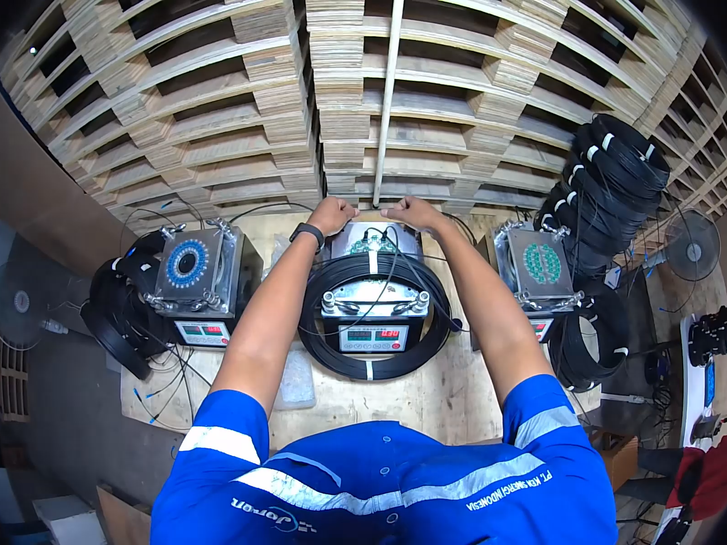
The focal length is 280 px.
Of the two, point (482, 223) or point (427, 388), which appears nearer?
point (427, 388)

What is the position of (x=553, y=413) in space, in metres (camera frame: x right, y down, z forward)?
(0.200, 0.144, 0.214)

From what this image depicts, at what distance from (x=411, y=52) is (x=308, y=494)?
0.940 meters

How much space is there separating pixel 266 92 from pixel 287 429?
2.975ft

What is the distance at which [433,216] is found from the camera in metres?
0.507

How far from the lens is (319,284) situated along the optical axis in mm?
512

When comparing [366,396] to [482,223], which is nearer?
[366,396]

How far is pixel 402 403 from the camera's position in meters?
0.706

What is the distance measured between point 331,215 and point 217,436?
16.20 inches

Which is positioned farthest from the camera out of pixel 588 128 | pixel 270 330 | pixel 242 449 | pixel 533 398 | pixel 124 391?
pixel 124 391

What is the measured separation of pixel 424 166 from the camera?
2.941 feet

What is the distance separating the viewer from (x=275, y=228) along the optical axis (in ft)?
2.902

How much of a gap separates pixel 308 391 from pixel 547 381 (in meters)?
0.599

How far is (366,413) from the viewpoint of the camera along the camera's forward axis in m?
0.693

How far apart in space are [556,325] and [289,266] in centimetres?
73.2

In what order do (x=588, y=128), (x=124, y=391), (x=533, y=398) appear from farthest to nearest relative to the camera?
(x=124, y=391) → (x=588, y=128) → (x=533, y=398)

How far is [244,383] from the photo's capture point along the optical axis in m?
0.266

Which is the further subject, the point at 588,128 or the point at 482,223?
the point at 482,223

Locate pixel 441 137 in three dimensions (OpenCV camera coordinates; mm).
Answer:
(247, -428, 786)

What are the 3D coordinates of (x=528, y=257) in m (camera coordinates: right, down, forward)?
(0.381, -0.038, 0.564)

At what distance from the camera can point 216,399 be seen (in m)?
0.239

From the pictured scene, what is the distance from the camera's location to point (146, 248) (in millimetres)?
748

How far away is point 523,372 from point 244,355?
0.326 m
